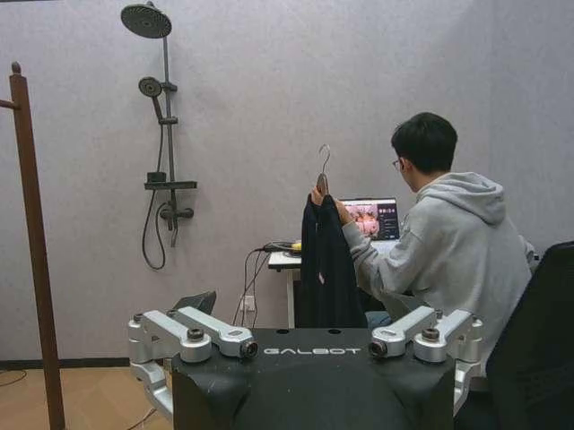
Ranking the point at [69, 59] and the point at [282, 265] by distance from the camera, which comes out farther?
point at [69, 59]
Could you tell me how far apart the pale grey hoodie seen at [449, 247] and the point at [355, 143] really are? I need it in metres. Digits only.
1.13
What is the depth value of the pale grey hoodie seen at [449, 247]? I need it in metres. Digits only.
0.98
